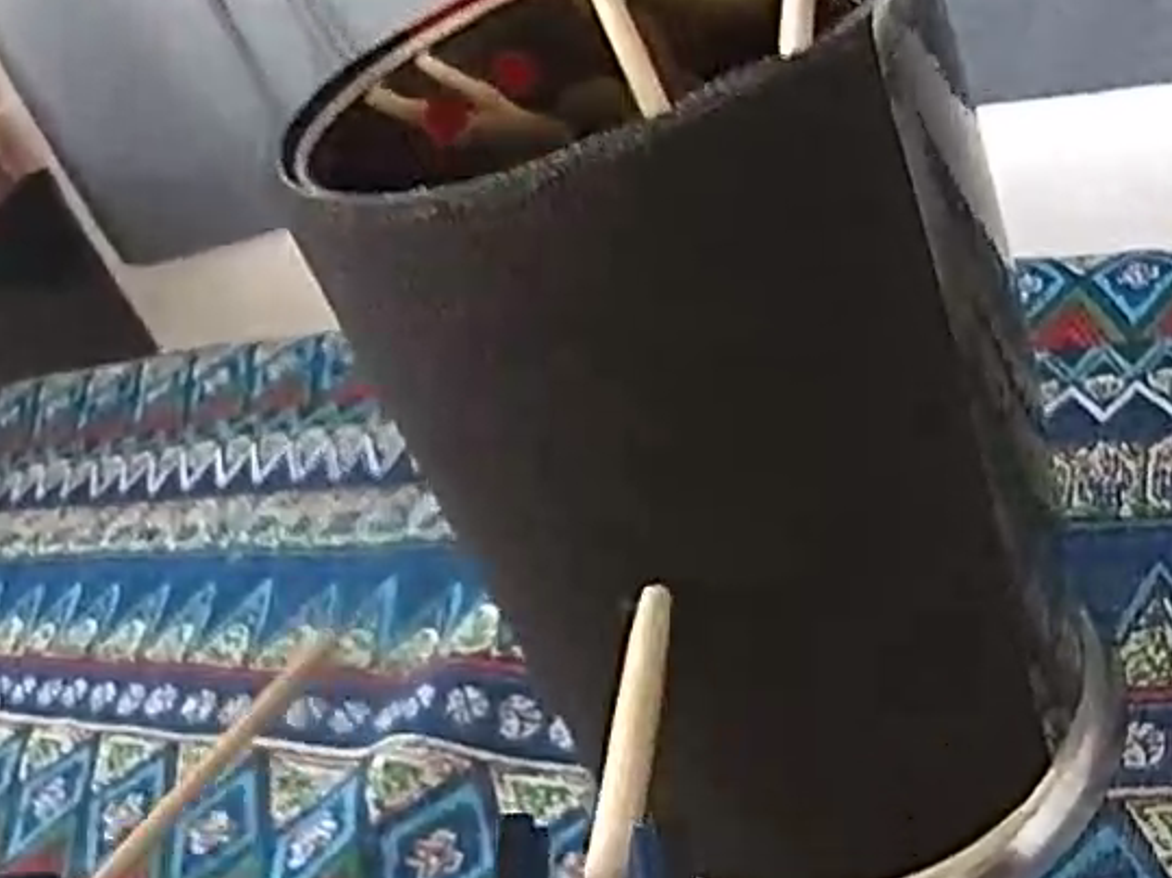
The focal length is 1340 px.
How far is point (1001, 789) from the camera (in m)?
0.236
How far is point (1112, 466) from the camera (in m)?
0.313
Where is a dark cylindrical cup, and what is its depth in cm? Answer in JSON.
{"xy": [716, 350], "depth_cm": 17.1}
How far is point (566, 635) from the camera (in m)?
0.217
